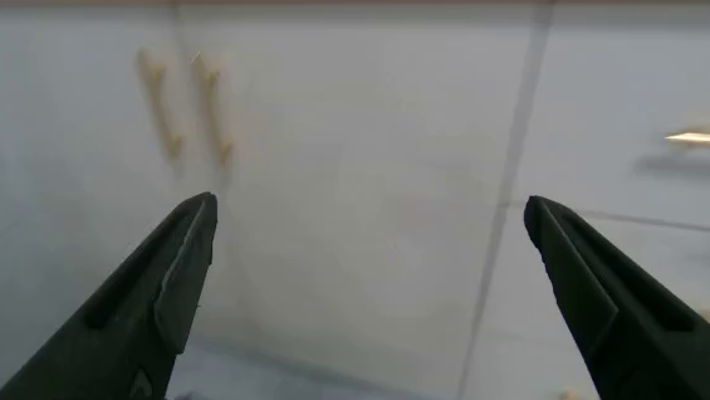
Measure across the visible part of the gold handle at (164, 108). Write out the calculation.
True span ≈ 14.4 cm
Opposite edges: (145, 49), (178, 151)
Apparent span = √((178 - 145)² + (151 - 49)²) = 107 px
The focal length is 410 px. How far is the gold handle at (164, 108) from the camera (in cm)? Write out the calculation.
Depth = focal length × true span / apparent span = 410 × 14.4 / 107 = 55.2 cm
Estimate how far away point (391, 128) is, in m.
0.495
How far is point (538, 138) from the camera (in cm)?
44.8
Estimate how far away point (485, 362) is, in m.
0.710
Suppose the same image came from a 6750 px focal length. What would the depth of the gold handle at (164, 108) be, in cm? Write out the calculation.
Depth = focal length × true span / apparent span = 6750 × 14.4 / 107 = 908.4 cm
